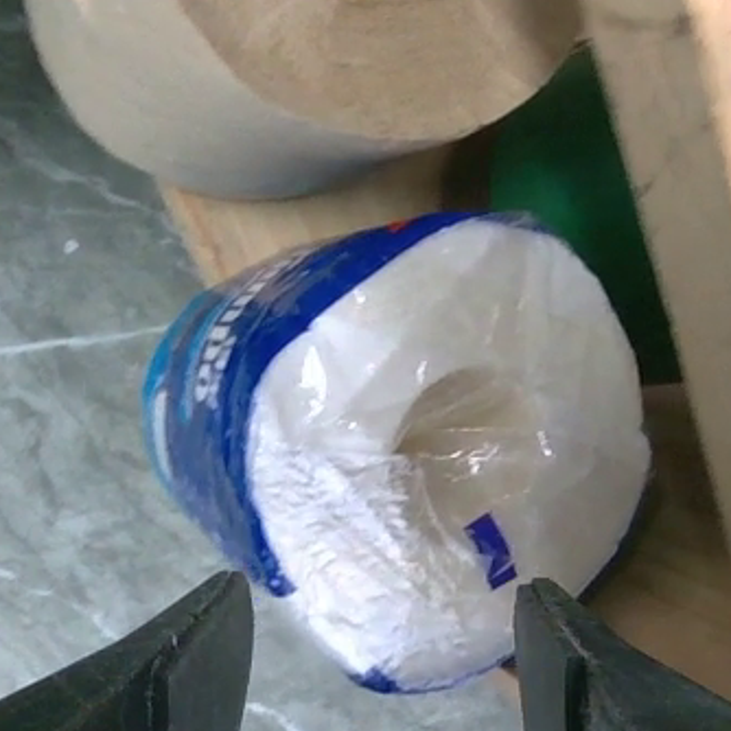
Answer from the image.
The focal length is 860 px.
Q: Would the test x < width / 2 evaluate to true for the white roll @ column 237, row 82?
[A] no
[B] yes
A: [B] yes
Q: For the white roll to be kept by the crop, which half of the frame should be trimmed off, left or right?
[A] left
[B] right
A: [B] right
